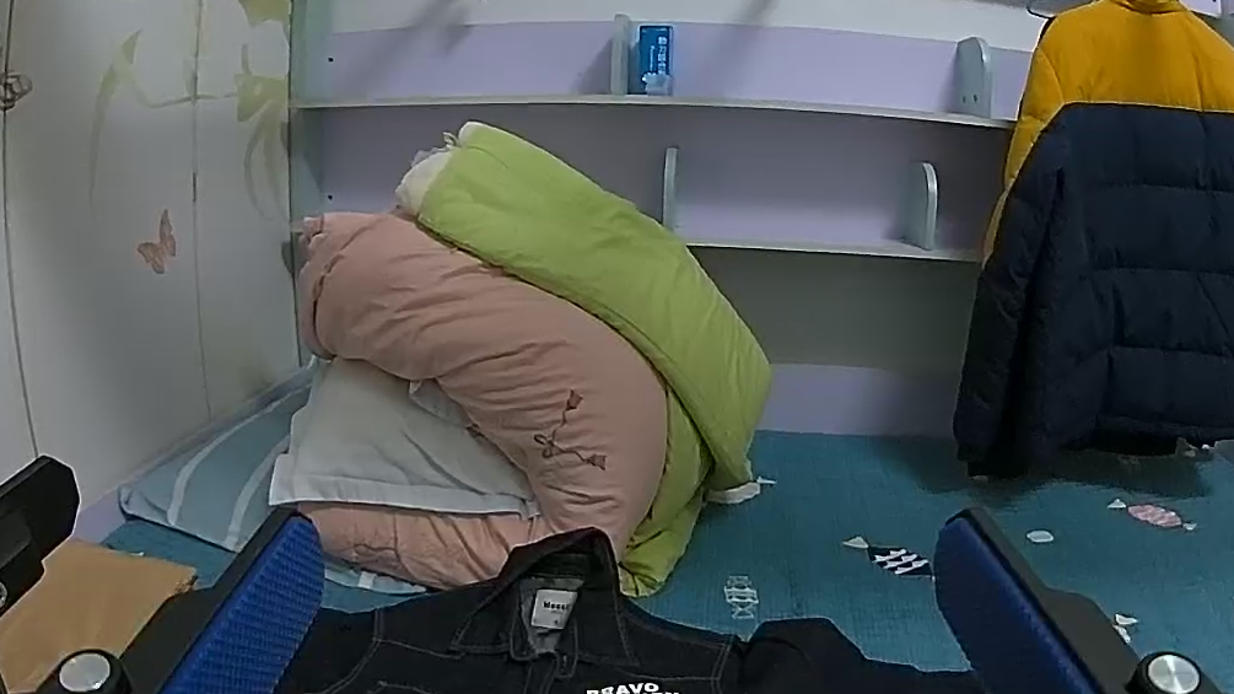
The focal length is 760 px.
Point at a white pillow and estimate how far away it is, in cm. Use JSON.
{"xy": [364, 441], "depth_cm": 91.9}
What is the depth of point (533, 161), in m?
1.06
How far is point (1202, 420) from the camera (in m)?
0.96
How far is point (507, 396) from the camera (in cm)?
88.9
